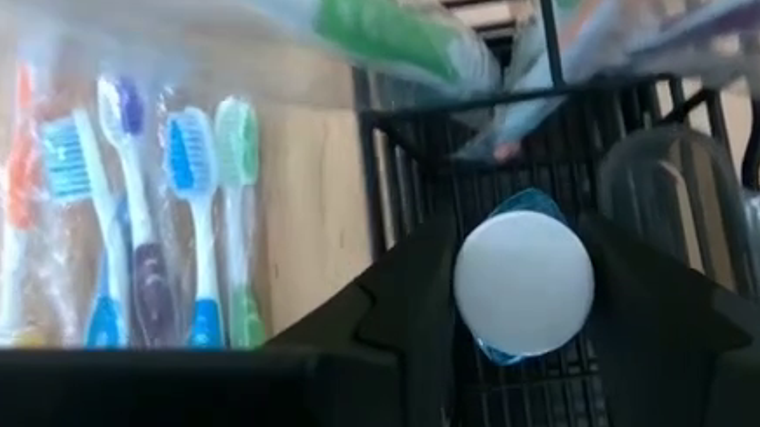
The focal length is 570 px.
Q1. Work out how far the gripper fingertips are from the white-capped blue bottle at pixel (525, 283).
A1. 25 millimetres

